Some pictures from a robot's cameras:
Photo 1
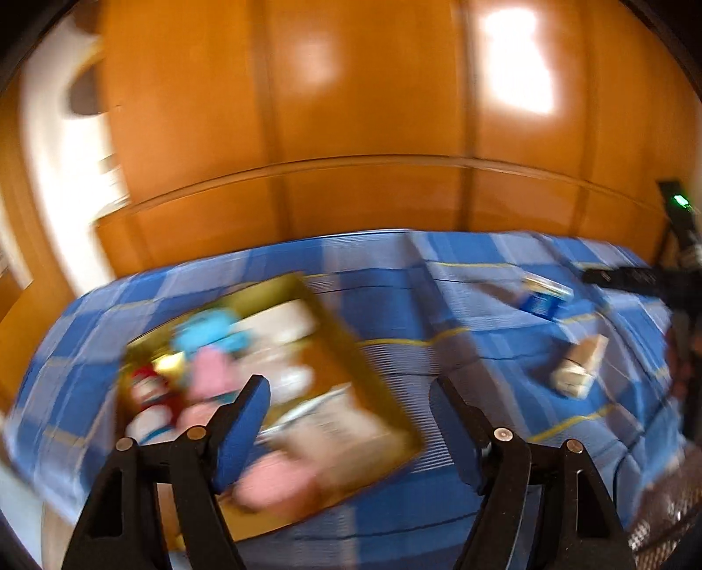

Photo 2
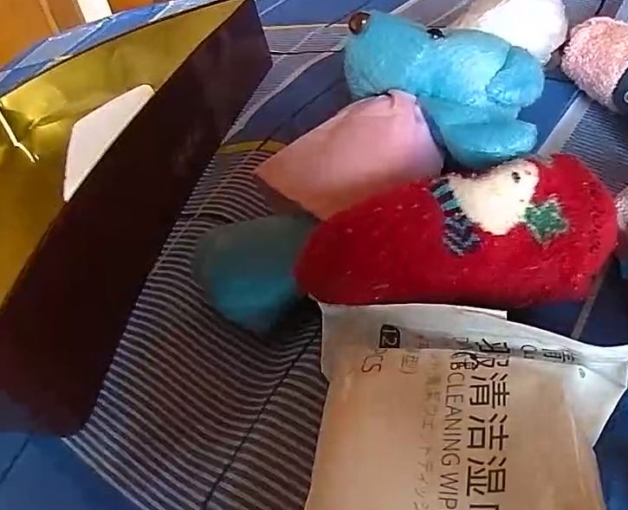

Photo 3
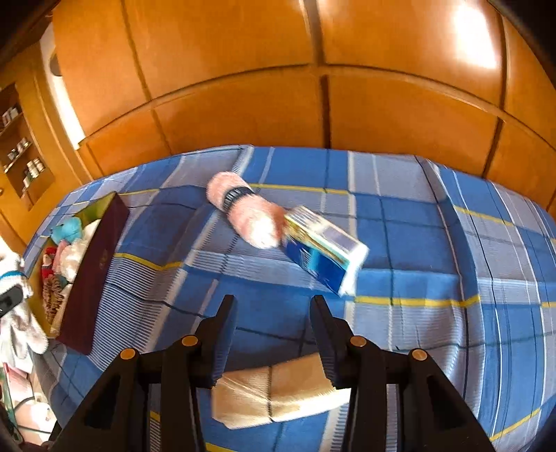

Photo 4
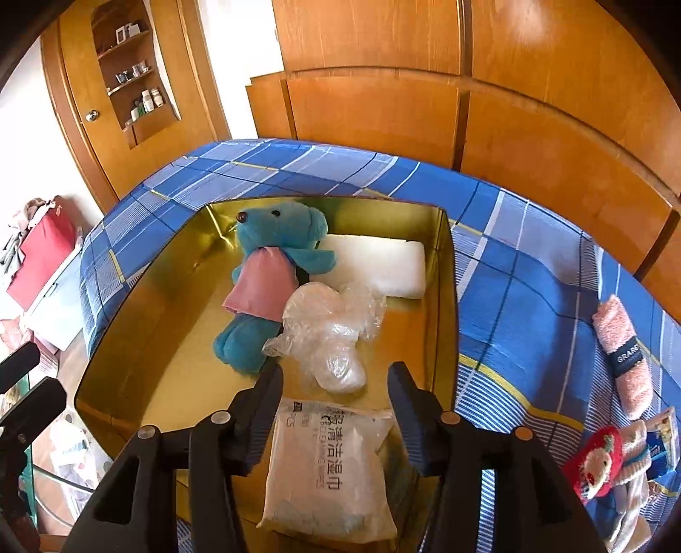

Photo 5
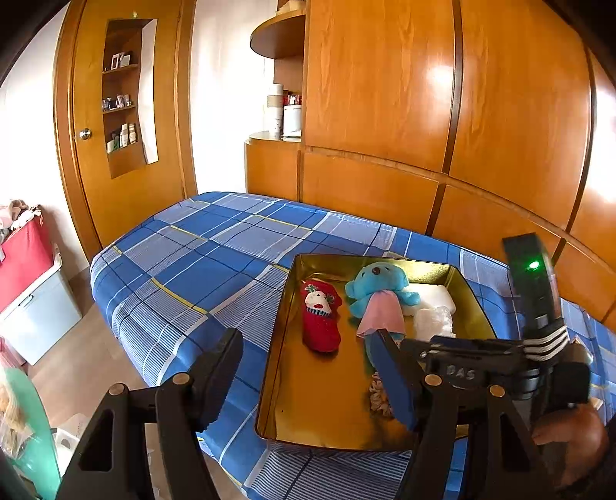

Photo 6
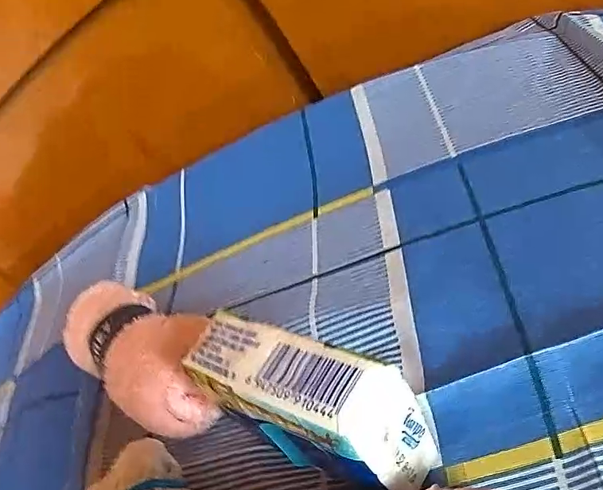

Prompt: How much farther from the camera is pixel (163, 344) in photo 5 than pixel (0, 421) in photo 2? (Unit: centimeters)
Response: 9.5 cm

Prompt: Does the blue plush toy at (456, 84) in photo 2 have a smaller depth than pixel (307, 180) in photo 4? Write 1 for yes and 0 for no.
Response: 1

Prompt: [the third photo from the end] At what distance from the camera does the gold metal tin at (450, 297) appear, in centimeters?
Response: 15.9 cm

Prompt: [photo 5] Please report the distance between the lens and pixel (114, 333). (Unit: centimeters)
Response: 30.5 cm

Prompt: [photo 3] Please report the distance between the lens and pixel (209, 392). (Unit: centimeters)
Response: 13.7 cm

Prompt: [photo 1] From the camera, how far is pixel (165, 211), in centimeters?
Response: 47.1 cm

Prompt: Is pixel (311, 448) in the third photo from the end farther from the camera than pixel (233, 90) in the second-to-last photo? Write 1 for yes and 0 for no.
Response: 0

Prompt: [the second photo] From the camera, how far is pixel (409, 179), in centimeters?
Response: 17.6 cm

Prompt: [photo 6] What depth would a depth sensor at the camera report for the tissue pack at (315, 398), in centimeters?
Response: 11.8 cm

